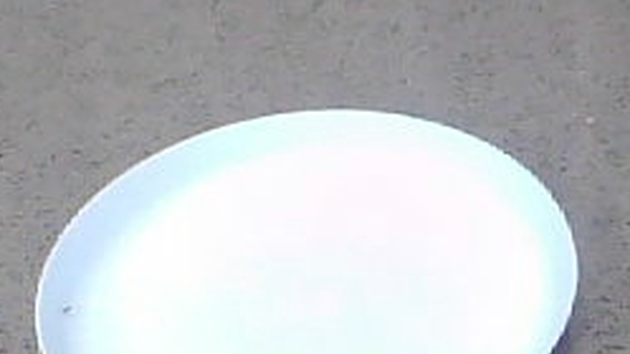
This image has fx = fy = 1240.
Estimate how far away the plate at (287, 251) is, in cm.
41.9
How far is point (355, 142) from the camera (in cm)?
49.7
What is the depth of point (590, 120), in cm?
51.5
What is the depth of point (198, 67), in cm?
57.5
